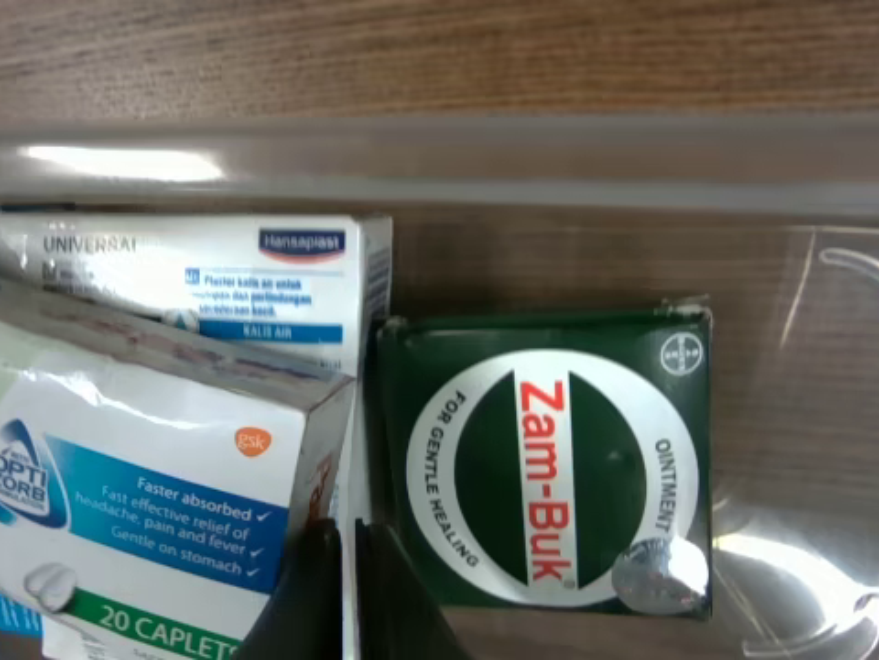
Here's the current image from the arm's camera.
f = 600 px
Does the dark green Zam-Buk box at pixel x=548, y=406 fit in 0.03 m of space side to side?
no
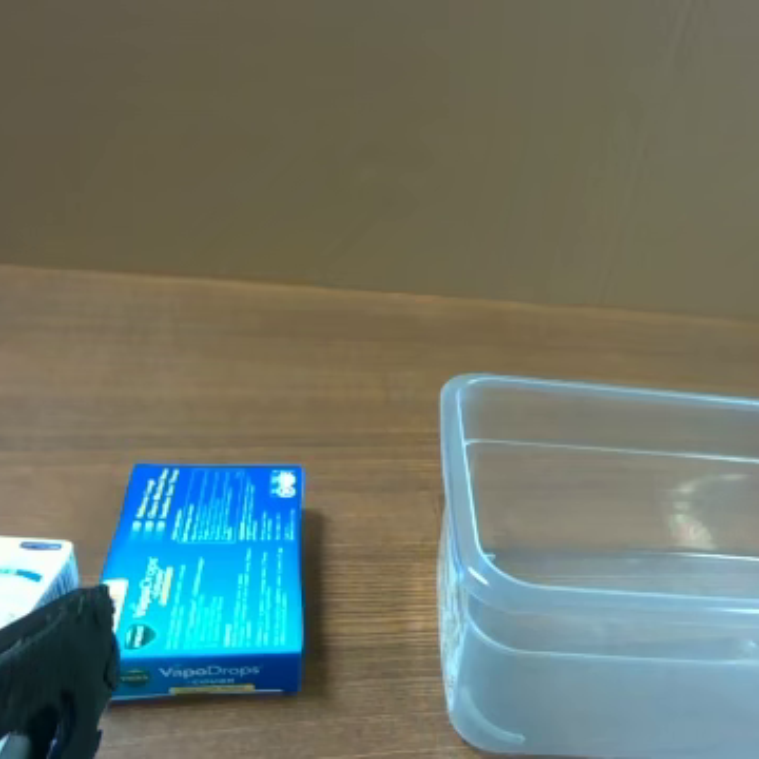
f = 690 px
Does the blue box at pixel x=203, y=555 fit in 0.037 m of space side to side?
no
